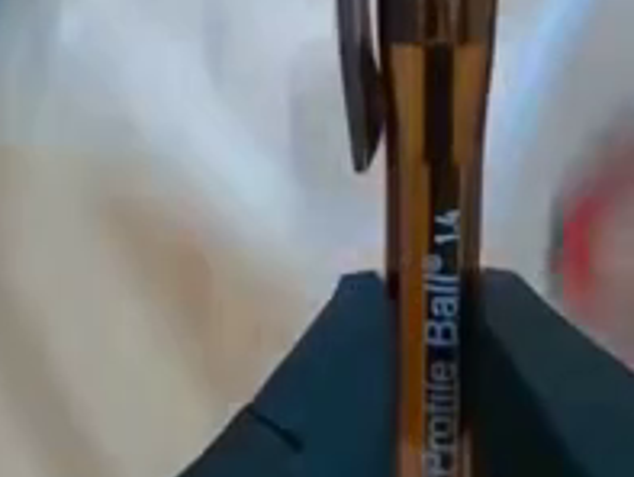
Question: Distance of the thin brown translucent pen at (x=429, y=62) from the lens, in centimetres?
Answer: 9 centimetres or so.

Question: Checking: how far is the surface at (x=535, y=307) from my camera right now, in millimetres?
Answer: Depth: 96 millimetres.

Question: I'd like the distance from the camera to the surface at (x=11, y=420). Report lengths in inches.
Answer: The surface at (x=11, y=420) sits about 14 inches away.

